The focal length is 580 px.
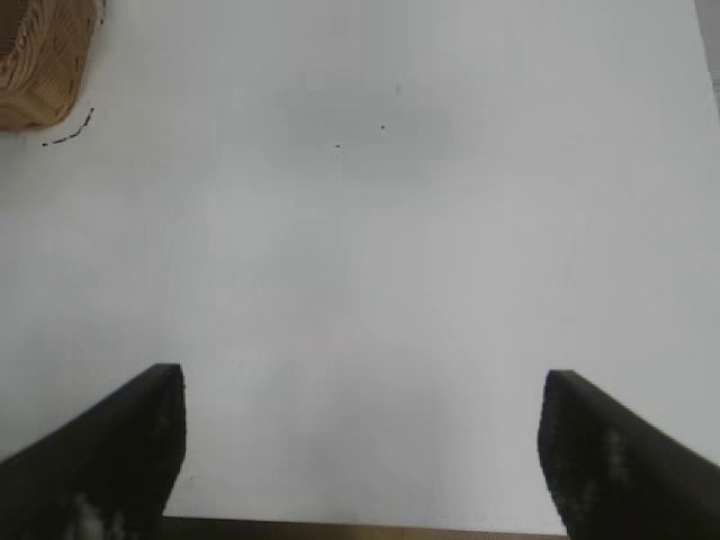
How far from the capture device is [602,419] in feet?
0.317

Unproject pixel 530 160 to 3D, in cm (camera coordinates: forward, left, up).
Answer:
(41.5, -11.9, 7.0)

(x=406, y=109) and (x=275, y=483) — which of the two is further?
(x=406, y=109)

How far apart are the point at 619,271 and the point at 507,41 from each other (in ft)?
0.666

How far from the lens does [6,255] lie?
397 mm

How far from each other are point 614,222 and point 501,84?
13.5 centimetres

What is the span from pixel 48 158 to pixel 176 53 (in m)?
0.126

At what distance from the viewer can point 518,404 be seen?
0.344 metres

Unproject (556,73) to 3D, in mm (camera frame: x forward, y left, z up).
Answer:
(443, -147, 140)

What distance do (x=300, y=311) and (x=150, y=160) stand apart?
165 mm

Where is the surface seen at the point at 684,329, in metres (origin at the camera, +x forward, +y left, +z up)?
(0.358, -0.197, -0.044)

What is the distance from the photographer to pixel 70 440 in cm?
8.6

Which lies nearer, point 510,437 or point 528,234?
point 510,437

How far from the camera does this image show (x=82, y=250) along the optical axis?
397 mm

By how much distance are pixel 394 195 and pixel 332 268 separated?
2.76 inches

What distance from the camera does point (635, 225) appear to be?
390 mm

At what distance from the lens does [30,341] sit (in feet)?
1.218

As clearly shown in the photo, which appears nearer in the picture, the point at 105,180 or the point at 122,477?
the point at 122,477

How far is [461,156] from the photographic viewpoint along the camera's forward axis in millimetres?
418

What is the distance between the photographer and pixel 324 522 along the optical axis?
0.321m

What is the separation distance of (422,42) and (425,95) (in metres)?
0.050

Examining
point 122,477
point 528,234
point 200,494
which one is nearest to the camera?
point 122,477

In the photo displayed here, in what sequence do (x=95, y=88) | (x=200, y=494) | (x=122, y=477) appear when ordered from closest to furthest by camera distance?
1. (x=122, y=477)
2. (x=200, y=494)
3. (x=95, y=88)
